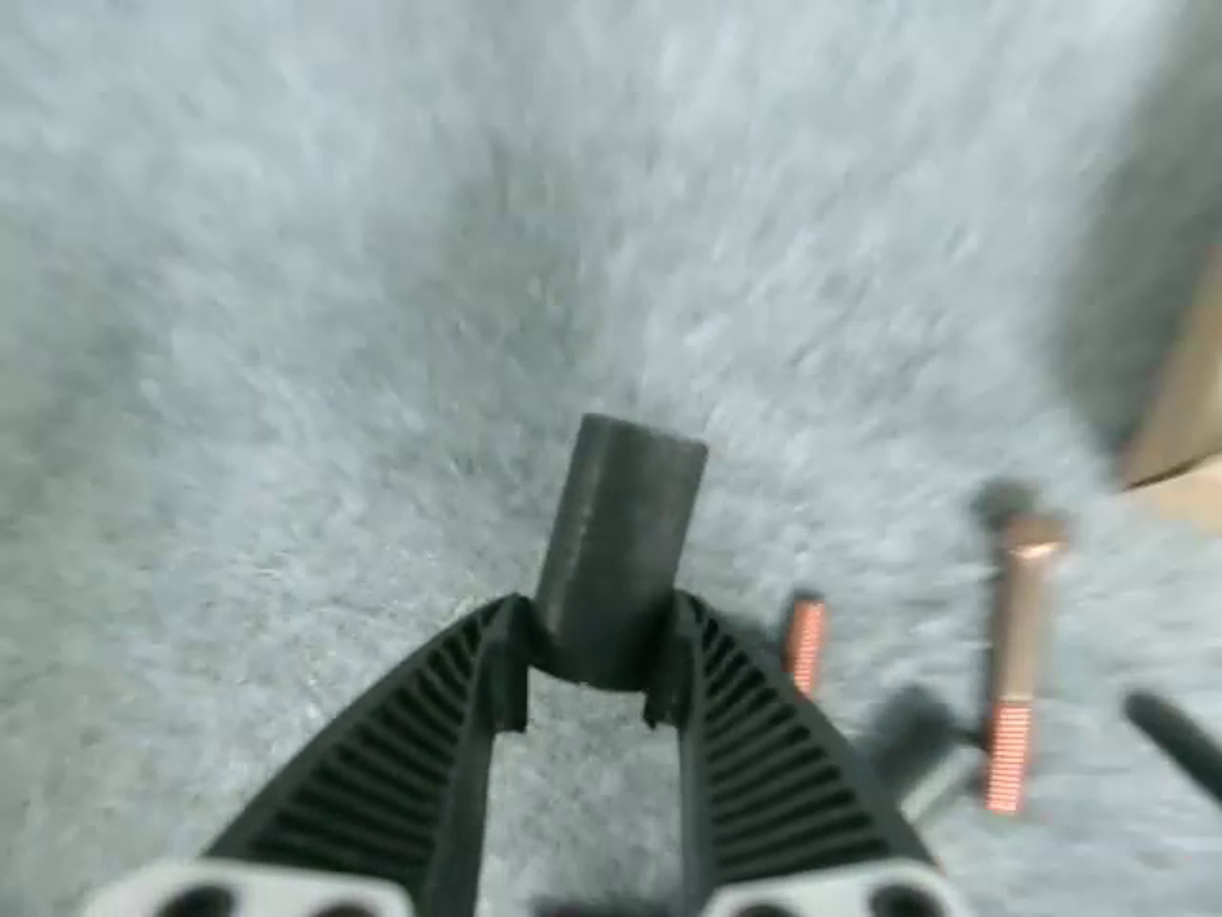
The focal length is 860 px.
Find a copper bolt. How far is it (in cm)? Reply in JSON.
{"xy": [808, 621], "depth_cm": 22.2}
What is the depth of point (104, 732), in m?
0.278
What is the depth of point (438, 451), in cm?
26.3
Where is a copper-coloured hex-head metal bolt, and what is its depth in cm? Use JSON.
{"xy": [1033, 535], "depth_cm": 21.6}
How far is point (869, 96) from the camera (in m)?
0.242
